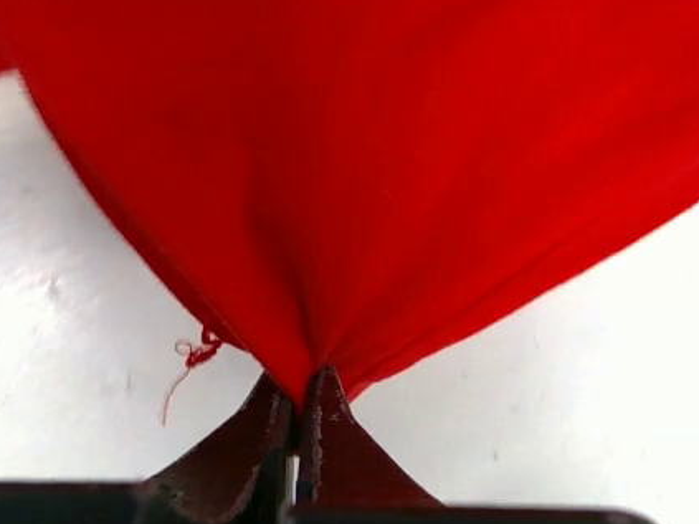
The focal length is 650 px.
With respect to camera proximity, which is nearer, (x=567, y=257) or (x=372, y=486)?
(x=372, y=486)

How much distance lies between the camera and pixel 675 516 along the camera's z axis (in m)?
0.360

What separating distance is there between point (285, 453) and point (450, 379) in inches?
6.95

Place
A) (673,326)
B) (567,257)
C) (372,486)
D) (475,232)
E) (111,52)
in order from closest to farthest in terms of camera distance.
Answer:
(372,486) → (111,52) → (475,232) → (567,257) → (673,326)

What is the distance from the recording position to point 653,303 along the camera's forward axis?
28.8 centimetres

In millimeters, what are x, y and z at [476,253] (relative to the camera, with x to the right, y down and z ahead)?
(42, -3, 218)

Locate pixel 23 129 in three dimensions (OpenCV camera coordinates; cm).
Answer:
(-8.7, -3.5, 17.3)

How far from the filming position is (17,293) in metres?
0.187

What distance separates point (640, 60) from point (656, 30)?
0.41 inches

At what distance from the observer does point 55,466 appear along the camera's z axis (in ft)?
0.689

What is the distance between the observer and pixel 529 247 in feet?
0.739

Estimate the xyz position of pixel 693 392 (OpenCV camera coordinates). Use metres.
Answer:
(0.172, 0.066, 0.323)

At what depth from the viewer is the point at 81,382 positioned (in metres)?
0.204

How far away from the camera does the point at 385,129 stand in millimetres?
195

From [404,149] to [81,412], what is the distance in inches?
5.26

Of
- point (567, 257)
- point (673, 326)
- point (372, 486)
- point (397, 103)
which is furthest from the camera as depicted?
point (673, 326)

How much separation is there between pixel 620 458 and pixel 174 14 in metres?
0.287

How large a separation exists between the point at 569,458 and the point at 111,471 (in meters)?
0.209

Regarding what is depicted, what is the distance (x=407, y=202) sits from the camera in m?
0.203

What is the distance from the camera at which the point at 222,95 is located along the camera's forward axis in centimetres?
18.1

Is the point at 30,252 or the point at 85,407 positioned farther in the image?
the point at 85,407

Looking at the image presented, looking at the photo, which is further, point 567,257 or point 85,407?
point 567,257
